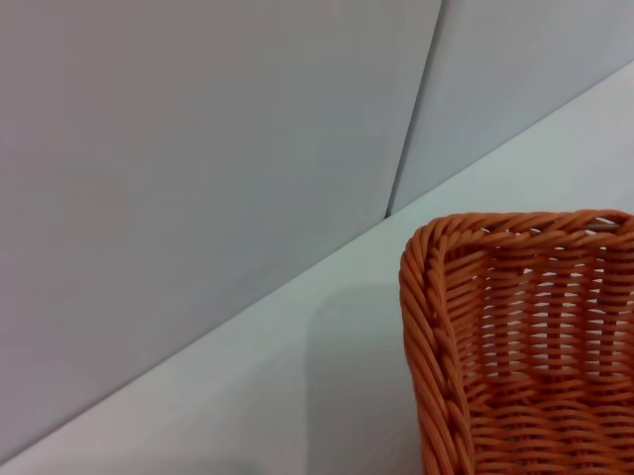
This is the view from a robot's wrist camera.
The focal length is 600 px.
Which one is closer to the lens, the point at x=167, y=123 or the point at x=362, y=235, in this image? point at x=167, y=123
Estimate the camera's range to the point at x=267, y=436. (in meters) 0.273
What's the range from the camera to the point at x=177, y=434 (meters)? 0.271
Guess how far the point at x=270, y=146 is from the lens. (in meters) 0.247
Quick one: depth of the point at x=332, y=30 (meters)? 0.225
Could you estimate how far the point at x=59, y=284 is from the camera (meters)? 0.213
